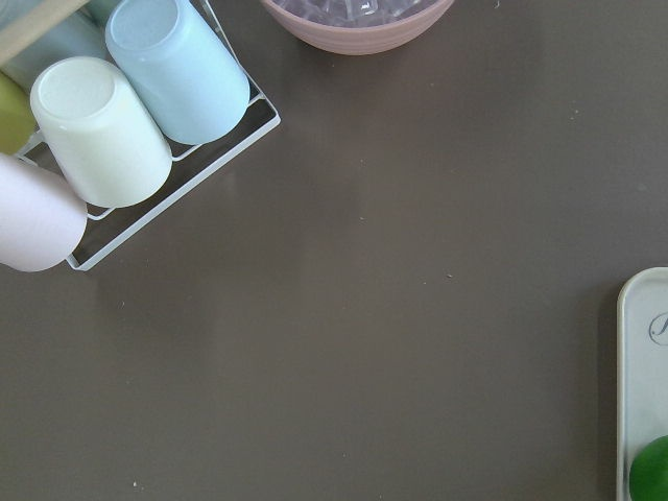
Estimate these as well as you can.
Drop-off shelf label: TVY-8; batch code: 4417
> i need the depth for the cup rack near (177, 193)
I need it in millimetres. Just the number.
433
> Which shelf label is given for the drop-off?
The drop-off shelf label is TVY-8.
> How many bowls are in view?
There is one bowl in view.
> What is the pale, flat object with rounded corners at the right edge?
A white tray
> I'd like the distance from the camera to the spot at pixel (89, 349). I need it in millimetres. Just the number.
425
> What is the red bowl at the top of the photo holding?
The bowl is pink, not red, and it holds clear, ice-like pieces.
